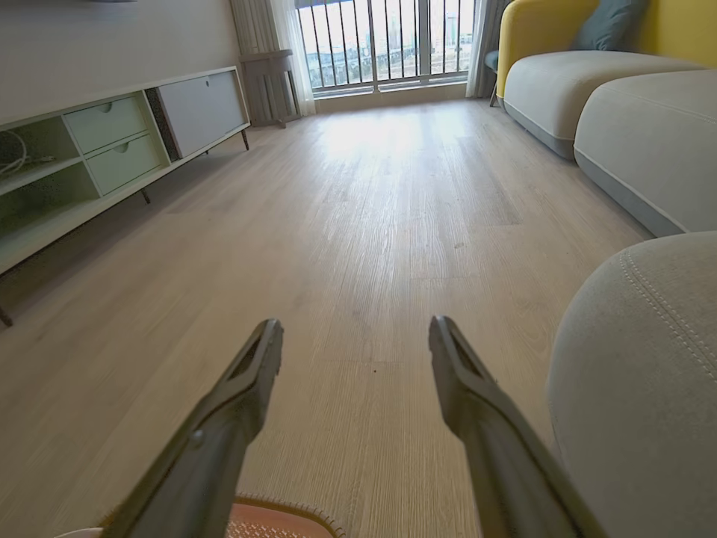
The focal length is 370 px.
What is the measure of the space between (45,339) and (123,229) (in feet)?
2.302

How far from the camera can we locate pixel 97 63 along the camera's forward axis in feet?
5.386

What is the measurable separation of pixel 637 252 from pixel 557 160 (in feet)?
4.597

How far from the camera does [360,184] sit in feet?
5.290

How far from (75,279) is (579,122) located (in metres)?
1.842

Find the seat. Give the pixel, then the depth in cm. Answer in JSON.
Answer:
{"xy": [695, 373], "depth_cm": 25.4}

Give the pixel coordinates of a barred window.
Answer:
(390, 42)

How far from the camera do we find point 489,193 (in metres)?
1.372

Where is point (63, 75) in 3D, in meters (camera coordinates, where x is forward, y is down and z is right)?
(1.470, -0.809, -1.231)

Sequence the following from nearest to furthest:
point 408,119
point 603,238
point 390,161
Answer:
point 603,238 < point 390,161 < point 408,119

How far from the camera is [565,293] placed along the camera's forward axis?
84.4 cm

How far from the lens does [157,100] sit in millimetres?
1568

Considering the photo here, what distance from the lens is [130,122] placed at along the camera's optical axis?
56.33 inches

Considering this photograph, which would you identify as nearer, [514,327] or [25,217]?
[514,327]

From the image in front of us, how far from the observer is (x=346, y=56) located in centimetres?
316.7

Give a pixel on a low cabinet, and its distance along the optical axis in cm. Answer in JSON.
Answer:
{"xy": [61, 164], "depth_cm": 116.2}

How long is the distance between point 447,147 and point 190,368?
64.76 inches

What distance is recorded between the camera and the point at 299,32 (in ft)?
9.914

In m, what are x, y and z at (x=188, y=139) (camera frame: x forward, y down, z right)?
(1.757, -0.626, -0.820)

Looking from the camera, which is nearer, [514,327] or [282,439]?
[282,439]
